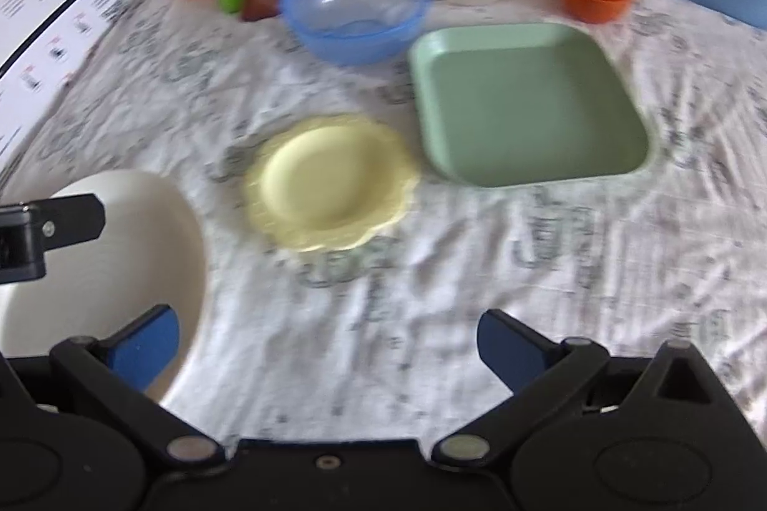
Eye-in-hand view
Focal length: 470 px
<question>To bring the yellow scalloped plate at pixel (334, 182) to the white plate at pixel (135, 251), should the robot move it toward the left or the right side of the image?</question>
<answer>left</answer>
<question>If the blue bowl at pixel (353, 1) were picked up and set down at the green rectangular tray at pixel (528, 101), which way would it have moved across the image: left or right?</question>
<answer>right</answer>
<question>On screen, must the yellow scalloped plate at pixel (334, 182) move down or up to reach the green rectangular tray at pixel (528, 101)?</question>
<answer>up</answer>
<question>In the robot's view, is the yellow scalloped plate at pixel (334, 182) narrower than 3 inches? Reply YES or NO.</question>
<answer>NO.</answer>
